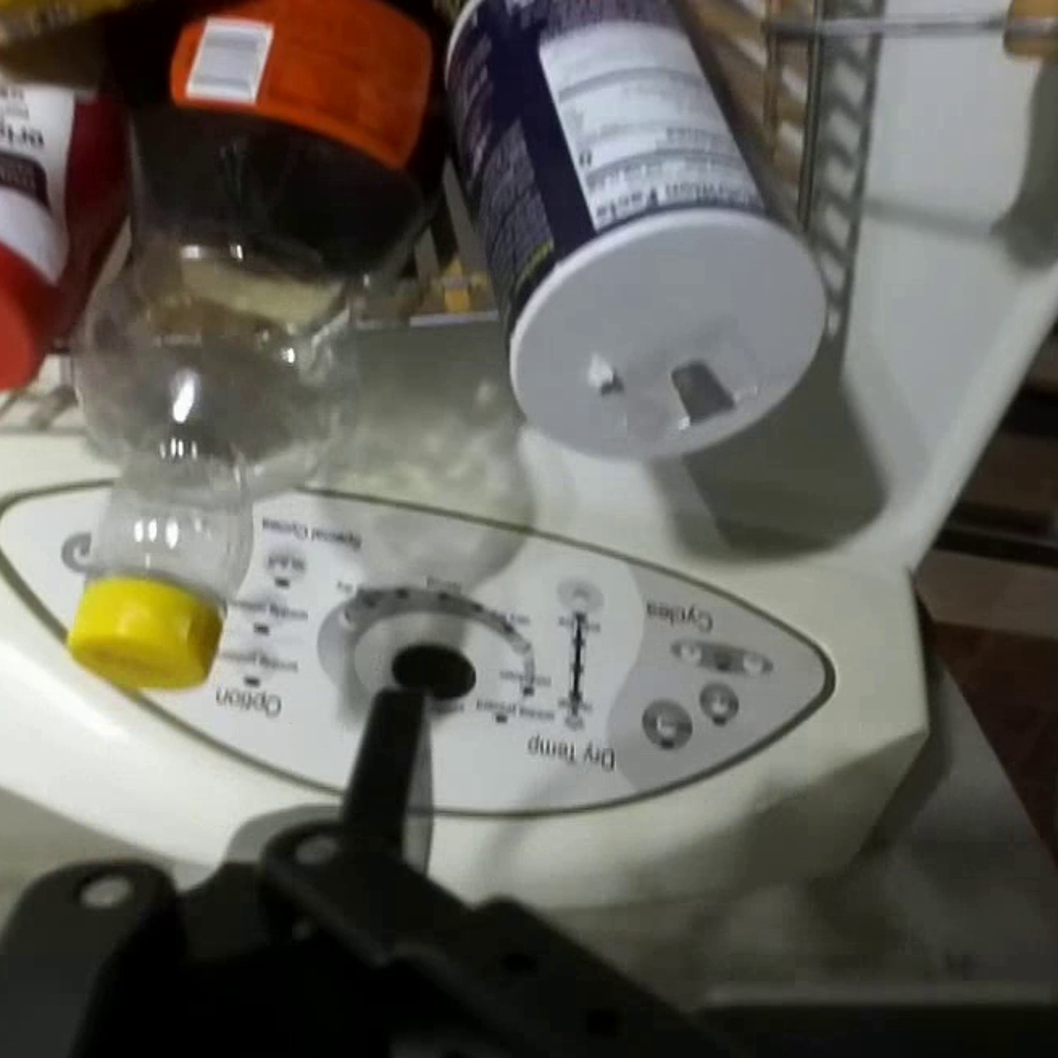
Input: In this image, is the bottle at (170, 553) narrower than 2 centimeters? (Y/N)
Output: N.
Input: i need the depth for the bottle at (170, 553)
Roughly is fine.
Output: 29 centimeters.
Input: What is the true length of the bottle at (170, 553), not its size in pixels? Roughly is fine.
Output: 7 centimeters.
